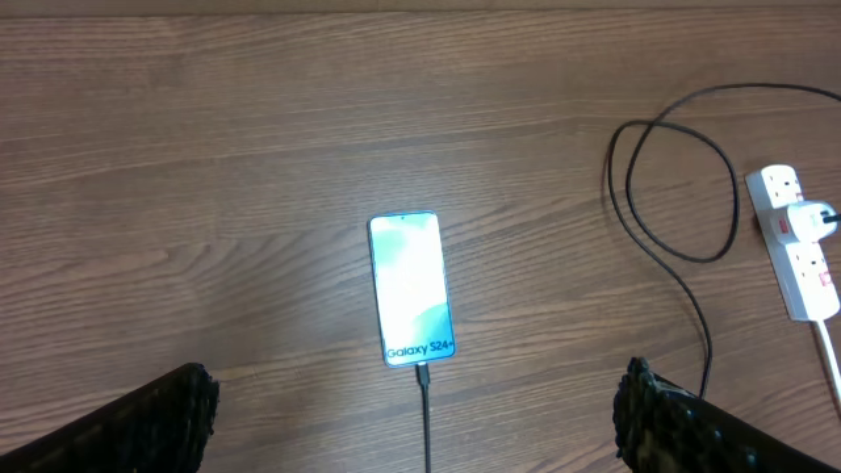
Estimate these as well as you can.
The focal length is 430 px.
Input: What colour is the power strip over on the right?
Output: White
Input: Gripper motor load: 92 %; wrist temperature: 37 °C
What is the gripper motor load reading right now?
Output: The gripper motor load is 92 %.
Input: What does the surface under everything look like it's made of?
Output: Wood, or a wood-look laminate
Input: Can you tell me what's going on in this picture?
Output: A phone showing the words "Galaxy S24+" lies on a brown wood-grain surface with a dark cable at its lower end, while a looped black cable and a white power strip sit to the right and two dark gripper fingers poke in at the bottom.
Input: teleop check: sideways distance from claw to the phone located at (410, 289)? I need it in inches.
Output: left by 0.5
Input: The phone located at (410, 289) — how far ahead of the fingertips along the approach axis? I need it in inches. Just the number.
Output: 12.3
